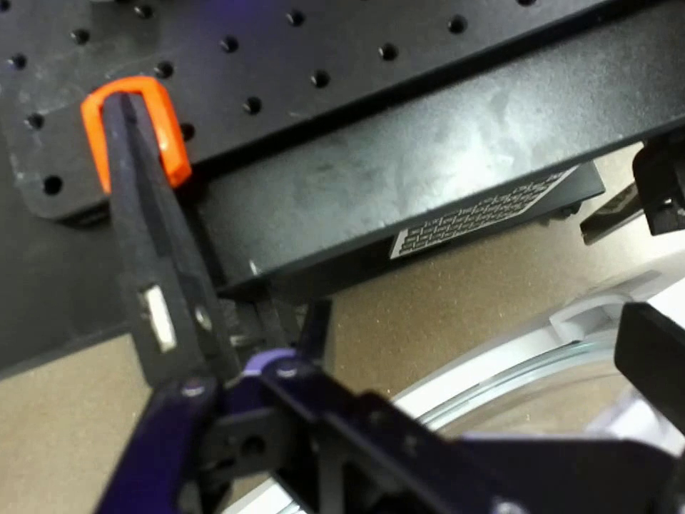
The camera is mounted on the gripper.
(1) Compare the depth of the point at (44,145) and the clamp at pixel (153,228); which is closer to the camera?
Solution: clamp at pixel (153,228)
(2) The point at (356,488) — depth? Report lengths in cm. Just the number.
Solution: 10.1
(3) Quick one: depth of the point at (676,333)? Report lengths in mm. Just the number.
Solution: 129
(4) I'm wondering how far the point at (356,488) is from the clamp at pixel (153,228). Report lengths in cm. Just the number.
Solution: 8.4
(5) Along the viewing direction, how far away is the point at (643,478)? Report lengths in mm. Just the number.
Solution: 84
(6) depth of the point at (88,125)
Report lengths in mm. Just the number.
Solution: 170
